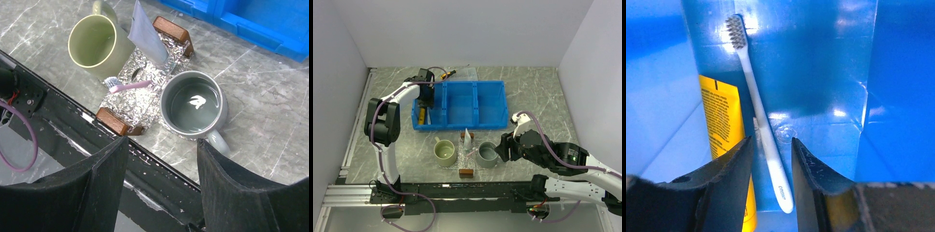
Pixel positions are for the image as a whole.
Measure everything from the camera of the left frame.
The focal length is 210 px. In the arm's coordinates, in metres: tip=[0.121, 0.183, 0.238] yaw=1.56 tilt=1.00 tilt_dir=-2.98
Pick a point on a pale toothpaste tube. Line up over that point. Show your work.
Pale toothpaste tube: at (147, 33)
Where the gripper would land: (201, 139)
Offset right in the image ≈ -0.047 m
Offset up in the image ≈ 0.131 m
Image right, in the arm's axes = (cos(yaw), sin(yaw)) = (cos(1.56), sin(1.56)) = (0.011, 1.000)
Image up, in the arm's axes = (-sin(yaw), cos(yaw)) = (-1.000, 0.011)
Move = offset right * image right + offset up * image up = -0.047 * (0.011, 1.000) + 0.131 * (-1.000, 0.011) = (-0.132, -0.046) m
New position = tip + move = (0.121, 0.183) + (-0.132, -0.046) = (-0.011, 0.137) m
Distance to move = sqrt((-0.132)^2 + (-0.046)^2) = 0.140 m
Lined up to begin with (within 0.02 m)? 0.140 >= 0.02, so no
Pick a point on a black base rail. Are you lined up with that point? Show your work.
Black base rail: at (163, 169)
Where the gripper would land: (201, 139)
Offset right in the image ≈ -0.069 m
Offset up in the image ≈ -0.055 m
Image right, in the arm's axes = (cos(yaw), sin(yaw)) = (cos(1.56), sin(1.56)) = (0.011, 1.000)
Image up, in the arm's axes = (-sin(yaw), cos(yaw)) = (-1.000, 0.011)
Move = offset right * image right + offset up * image up = -0.069 * (0.011, 1.000) + (-0.055) * (-1.000, 0.011) = (0.054, -0.070) m
New position = tip + move = (0.121, 0.183) + (0.054, -0.070) = (0.175, 0.113) m
Distance to move = sqrt(0.054^2 + (-0.070)^2) = 0.088 m
Lined up (within 0.02 m)? 0.088 >= 0.02, so no
